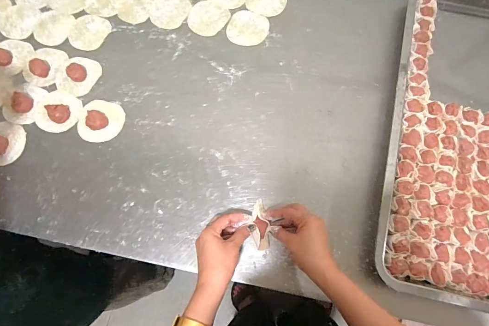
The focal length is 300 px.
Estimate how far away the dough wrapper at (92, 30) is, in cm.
61.4
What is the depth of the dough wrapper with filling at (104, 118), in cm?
54.6
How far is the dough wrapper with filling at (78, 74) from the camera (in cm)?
57.9
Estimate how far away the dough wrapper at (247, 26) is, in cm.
60.4
